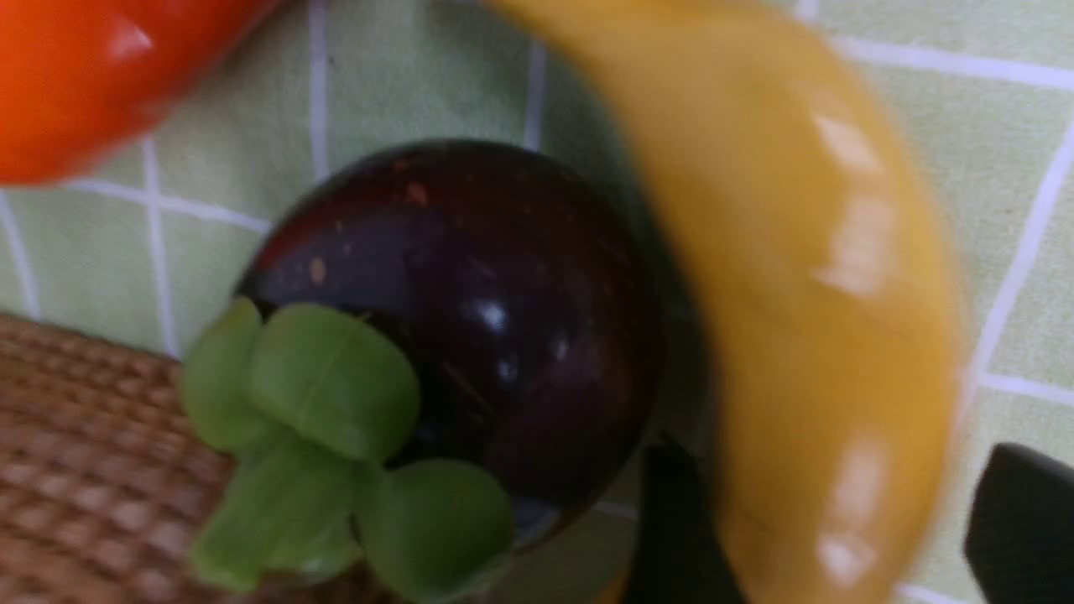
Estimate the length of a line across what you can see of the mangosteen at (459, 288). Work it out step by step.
Physical size ≈ 5.5 cm
Opposite edges: (346, 170), (626, 462)
Size in pixels = √((626 - 346)² + (462 - 170)²) = 405 px
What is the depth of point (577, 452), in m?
0.10
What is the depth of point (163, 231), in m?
0.16
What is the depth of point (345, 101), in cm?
13.6
